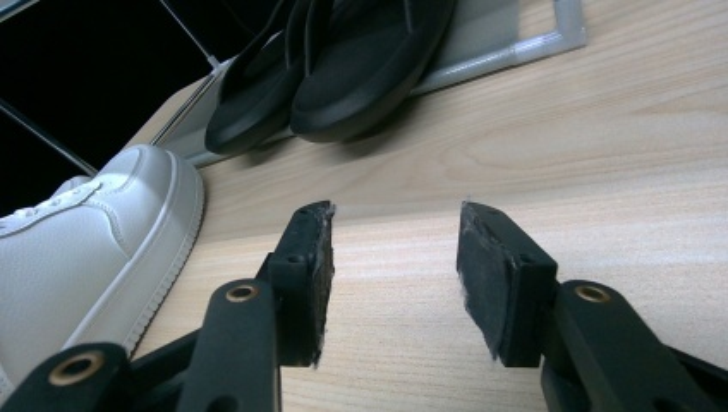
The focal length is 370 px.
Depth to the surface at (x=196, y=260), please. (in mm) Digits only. 249
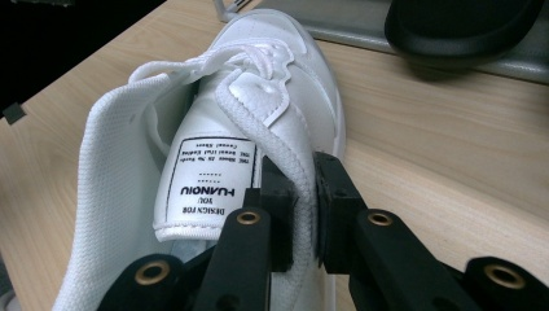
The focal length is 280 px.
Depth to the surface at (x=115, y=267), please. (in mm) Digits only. 85
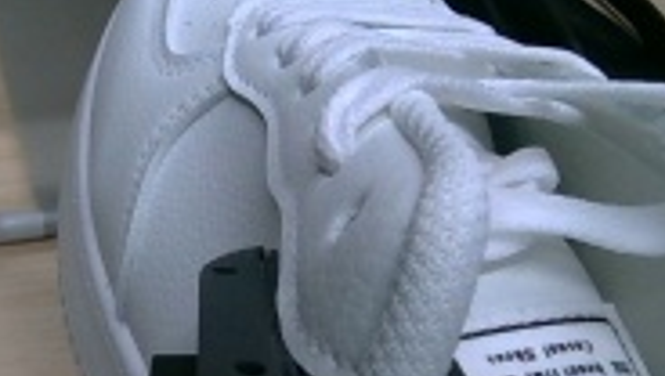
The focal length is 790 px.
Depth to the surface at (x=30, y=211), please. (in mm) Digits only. 309
